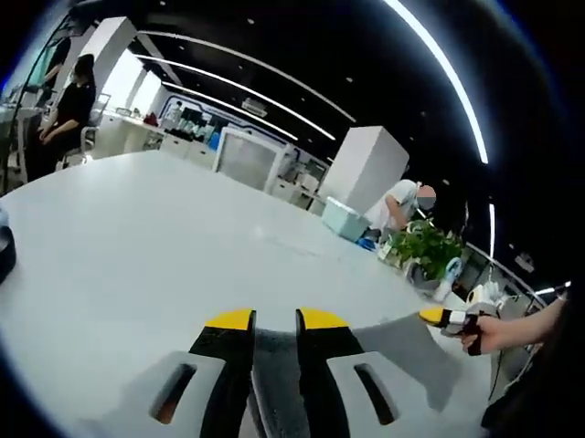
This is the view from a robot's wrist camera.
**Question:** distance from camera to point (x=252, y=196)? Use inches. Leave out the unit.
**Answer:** 29

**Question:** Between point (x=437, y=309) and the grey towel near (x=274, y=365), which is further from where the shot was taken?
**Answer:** point (x=437, y=309)

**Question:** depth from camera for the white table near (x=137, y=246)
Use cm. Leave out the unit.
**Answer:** 18

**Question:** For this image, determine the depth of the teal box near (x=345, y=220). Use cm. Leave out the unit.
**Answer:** 83

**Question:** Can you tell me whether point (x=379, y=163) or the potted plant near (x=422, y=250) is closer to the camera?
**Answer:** potted plant near (x=422, y=250)

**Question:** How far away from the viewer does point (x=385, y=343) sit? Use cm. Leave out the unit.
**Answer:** 20

